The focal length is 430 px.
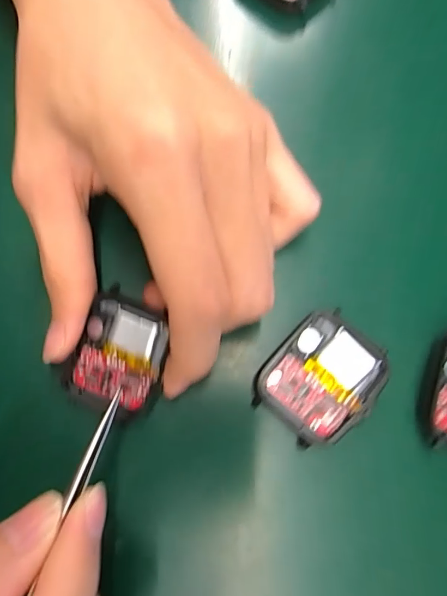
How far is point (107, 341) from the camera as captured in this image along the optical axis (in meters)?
0.162

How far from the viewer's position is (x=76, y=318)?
0.152 meters

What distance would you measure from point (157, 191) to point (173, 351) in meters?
0.052

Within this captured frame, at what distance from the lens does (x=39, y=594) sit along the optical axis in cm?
10.2

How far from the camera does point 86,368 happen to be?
6.38 inches

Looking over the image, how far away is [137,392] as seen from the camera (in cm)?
16.0

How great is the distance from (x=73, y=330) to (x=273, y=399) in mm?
79

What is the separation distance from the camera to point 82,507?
0.391 feet

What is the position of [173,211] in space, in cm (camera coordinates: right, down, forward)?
(-1.5, -2.4, 11.8)

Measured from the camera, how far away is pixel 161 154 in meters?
0.113

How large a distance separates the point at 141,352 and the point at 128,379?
11 millimetres

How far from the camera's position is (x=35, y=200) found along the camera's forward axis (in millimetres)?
145

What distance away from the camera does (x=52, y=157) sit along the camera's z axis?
0.141 meters

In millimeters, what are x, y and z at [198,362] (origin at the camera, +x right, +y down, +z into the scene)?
(-9, 22, 142)

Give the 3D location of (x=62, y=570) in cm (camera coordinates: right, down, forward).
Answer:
(-4.2, 7.0, 10.6)
